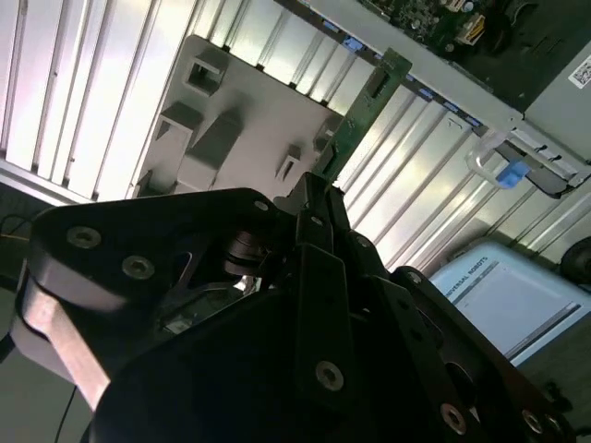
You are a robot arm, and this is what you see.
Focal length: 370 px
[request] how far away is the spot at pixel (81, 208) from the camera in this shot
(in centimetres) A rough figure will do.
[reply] 8 cm
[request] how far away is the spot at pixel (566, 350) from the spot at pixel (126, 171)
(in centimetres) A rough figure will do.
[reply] 214 cm
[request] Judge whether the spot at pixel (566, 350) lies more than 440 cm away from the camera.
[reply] no
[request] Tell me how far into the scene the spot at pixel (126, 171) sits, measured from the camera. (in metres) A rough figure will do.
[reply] 0.46 m
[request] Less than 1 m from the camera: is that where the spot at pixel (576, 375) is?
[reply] no
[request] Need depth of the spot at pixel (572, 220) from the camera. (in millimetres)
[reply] 469 mm
